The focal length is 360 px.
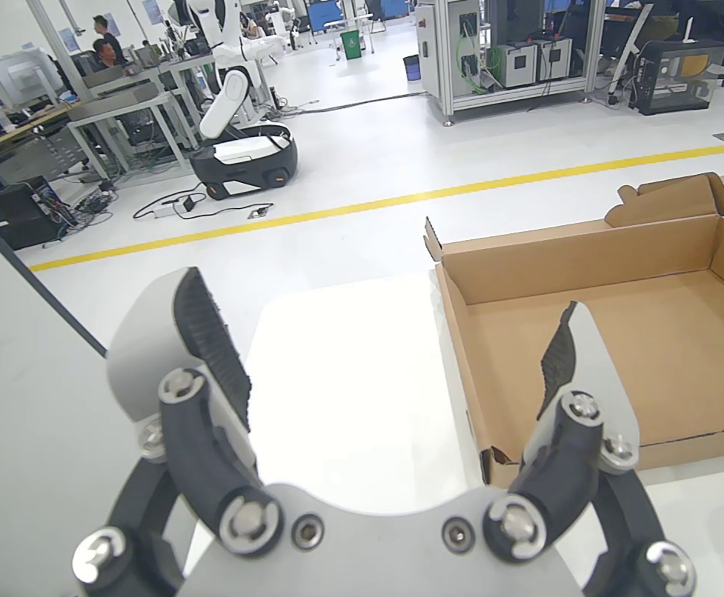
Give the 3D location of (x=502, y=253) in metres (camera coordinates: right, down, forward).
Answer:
(0.158, -0.050, 0.387)

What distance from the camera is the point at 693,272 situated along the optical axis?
0.369m

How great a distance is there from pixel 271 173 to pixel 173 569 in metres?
2.635

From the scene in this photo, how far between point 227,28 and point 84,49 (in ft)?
11.834

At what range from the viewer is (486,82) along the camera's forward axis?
2.669 meters

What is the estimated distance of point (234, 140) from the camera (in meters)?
2.472

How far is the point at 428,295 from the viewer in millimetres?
452

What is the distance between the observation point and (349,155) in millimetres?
2705

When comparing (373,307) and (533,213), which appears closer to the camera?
(373,307)

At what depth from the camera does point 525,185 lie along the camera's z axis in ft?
6.165

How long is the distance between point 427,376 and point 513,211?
162.8 centimetres

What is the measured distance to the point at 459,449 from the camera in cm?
30.4

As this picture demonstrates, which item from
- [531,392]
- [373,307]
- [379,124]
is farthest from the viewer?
[379,124]

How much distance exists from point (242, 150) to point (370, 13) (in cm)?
529.4

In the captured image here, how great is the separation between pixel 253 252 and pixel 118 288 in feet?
2.511

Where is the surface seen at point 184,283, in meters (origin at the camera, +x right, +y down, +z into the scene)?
(-0.047, -0.004, 0.095)

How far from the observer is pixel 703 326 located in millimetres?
317

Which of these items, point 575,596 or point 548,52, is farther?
point 548,52

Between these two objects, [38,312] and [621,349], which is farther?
[38,312]

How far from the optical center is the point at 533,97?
8.487 ft

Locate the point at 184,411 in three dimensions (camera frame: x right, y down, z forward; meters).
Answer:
(-0.039, 0.025, 0.079)

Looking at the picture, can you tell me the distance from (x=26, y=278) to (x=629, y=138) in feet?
9.212

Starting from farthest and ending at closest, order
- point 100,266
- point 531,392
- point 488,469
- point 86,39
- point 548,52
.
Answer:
point 86,39 → point 548,52 → point 100,266 → point 531,392 → point 488,469
